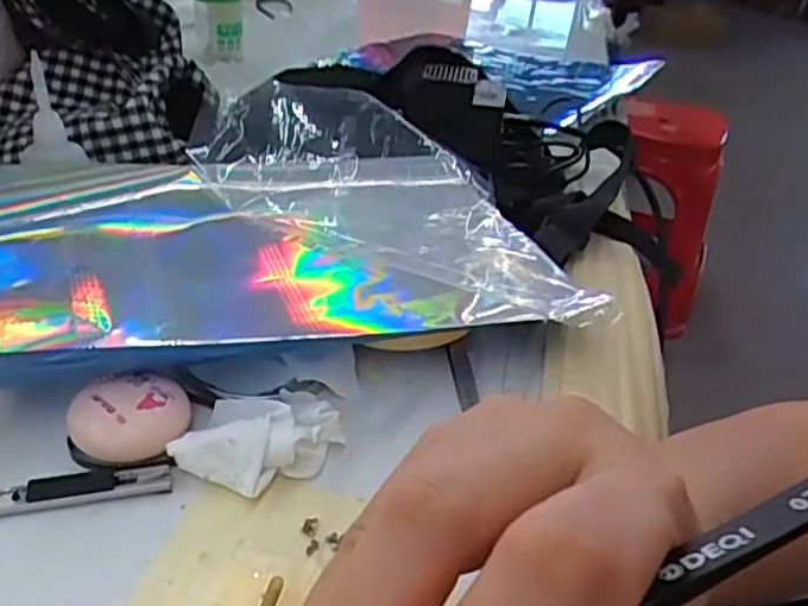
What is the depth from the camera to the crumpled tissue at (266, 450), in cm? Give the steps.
Edge pixels: (167, 454), (344, 434)
Real span across the view ≈ 7.7 cm
Span in pixels = √((344 − 167)² + (454 − 434)²) = 178 px
Focal length ≈ 730 px
Depth = focal length × real span ÷ span in pixels = 730 × 7.7 ÷ 178 = 31.6 cm
